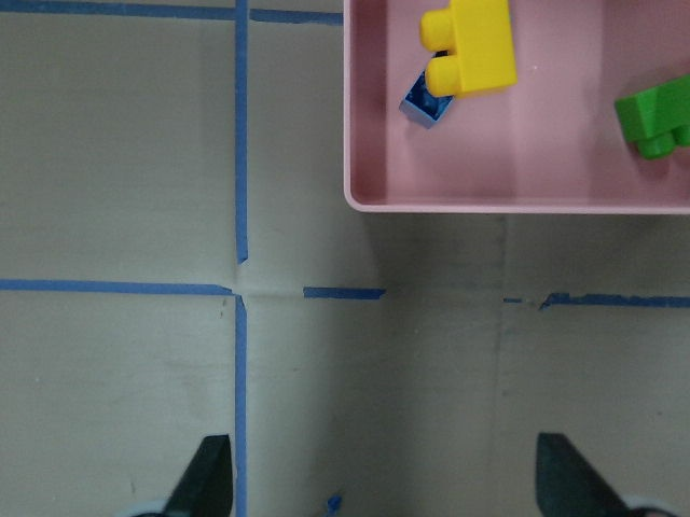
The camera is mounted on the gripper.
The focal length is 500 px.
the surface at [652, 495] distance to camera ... 48.2 cm
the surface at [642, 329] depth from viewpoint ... 46.2 cm
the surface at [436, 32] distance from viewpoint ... 34.3 cm
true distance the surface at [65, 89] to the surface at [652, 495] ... 65.9 cm
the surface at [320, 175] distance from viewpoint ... 44.1 cm
